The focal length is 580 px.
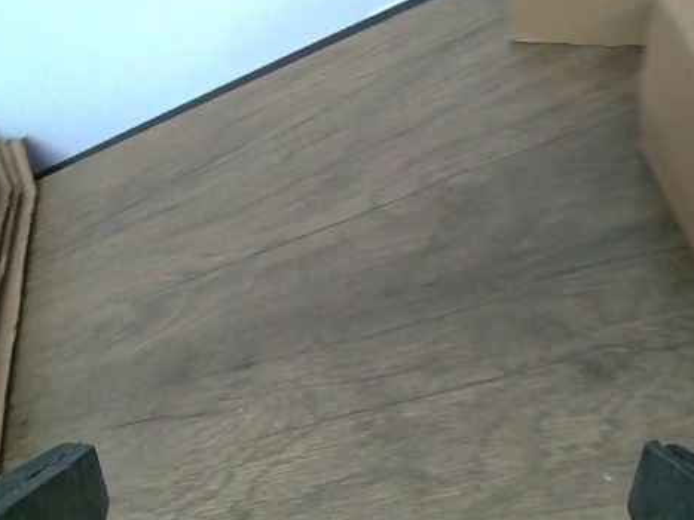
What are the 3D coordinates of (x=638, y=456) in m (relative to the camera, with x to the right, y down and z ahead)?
(0.118, 0.080, 0.230)

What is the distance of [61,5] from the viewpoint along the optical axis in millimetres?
433

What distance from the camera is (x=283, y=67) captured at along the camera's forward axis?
1.496 ft

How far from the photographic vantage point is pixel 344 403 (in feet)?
0.967

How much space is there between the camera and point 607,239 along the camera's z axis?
28.0 cm

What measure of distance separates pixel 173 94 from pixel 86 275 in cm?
17.9

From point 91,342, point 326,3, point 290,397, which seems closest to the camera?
point 290,397

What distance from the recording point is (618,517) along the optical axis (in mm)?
222

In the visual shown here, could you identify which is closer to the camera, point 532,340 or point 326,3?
point 532,340

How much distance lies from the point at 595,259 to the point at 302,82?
0.848 ft

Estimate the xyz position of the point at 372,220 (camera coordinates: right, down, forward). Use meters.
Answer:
(0.015, -0.023, 0.346)

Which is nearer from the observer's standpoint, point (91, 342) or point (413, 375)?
point (413, 375)

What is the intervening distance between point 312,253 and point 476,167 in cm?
10.9

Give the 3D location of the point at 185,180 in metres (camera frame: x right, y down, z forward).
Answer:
(-0.121, -0.059, 0.438)

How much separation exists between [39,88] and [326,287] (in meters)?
0.328

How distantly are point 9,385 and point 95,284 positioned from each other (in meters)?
0.090

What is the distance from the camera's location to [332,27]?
1.557ft

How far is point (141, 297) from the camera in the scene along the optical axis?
0.394 meters

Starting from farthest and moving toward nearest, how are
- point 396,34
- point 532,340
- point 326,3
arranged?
1. point 326,3
2. point 396,34
3. point 532,340

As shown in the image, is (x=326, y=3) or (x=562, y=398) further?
(x=326, y=3)

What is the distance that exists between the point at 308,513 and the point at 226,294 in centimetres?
14.5

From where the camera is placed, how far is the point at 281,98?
43.8 cm

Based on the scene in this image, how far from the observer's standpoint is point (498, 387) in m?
0.267
